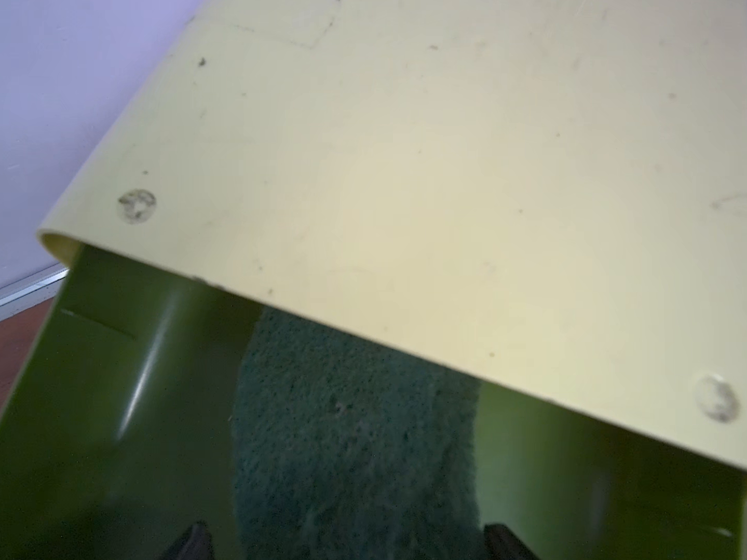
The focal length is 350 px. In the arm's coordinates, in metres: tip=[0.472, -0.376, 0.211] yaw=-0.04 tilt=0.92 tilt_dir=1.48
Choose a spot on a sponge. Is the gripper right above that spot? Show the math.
Sponge: at (355, 418)
Where the gripper would land: (343, 528)
Gap right in the image ≈ 0.003 m
Gap up in the image ≈ 0.025 m
Image right, in the arm's axes = (cos(yaw), sin(yaw)) = (cos(-0.04), sin(-0.04)) = (0.999, -0.040)
Image up, in the arm's axes = (-sin(yaw), cos(yaw)) = (0.040, 0.999)
Move = gap right * image right + gap up * image up = 0.003 * (0.999, -0.040) + 0.025 * (0.040, 0.999) = (0.004, 0.025) m
Target = tip + move = (0.472, -0.376) + (0.004, 0.025) = (0.476, -0.351) m
Distance to move = sqrt(0.004^2 + 0.025^2) = 0.025 m
Lined up (within 0.02 m)? 0.025 >= 0.02, so no
